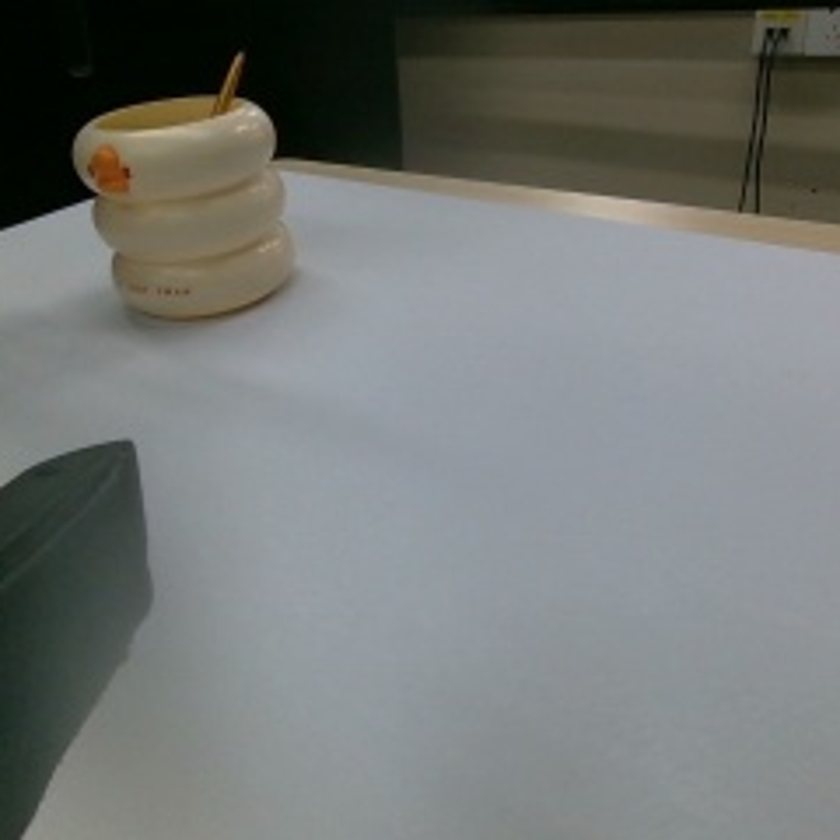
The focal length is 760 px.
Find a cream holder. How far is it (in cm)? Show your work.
Pixel: (173, 162)
Edges: (95, 222), (281, 191)
Apparent size = sqrt((281 - 95)^2 + (222 - 191)^2) = 189 px
Actual size ≈ 9.6 cm
Distance from the camera = focal length * actual size / apparent size = 760 * 9.6 / 189 = 38.6 cm
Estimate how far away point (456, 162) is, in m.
1.82
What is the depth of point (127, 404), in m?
0.34
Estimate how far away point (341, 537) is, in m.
0.25
